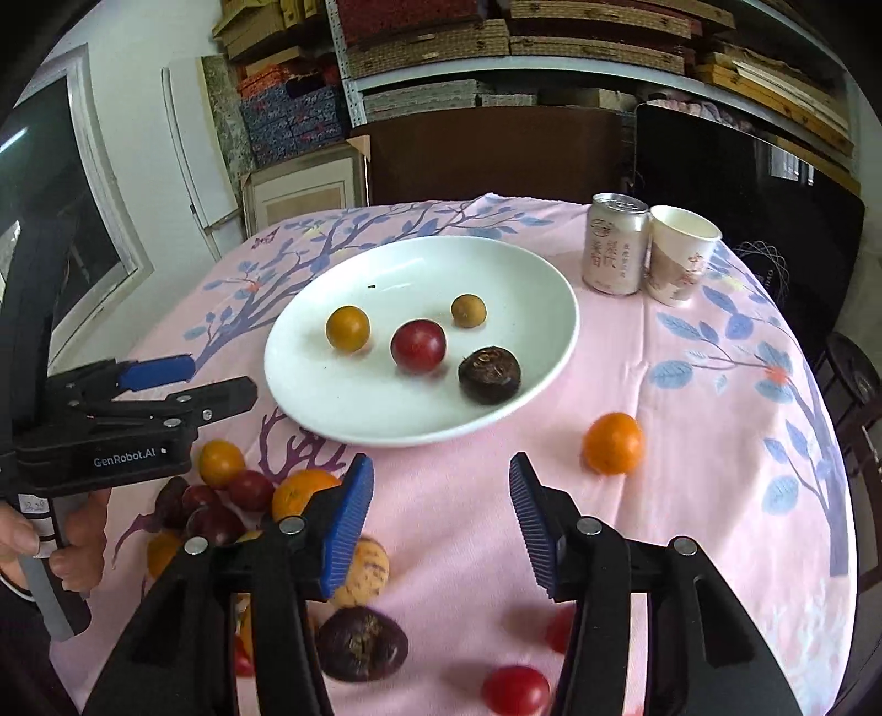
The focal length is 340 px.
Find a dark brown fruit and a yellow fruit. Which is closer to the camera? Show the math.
Dark brown fruit: at (489, 375), depth ≈ 21.0 cm
Yellow fruit: at (348, 328), depth ≈ 26.0 cm
Compare the depths: 21.0 < 26.0
Closer: dark brown fruit
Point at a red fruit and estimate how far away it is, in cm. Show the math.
Location: (418, 346)
Edge pixels: (390, 347), (446, 347)
Apparent span = 446 − 390 = 56 px
Actual span ≈ 3.9 cm
Depth = focal length × actual span / apparent span = 340 × 3.9 / 56 = 23.7 cm
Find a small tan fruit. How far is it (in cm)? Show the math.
Location: (467, 310)
Edge pixels: (450, 311), (487, 311)
Apparent span = 487 − 450 = 37 px
Actual span ≈ 3.0 cm
Depth = focal length × actual span / apparent span = 340 × 3.0 / 37 = 27.6 cm
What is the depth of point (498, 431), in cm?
21.6
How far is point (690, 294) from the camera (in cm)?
26.2
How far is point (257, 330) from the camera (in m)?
0.341
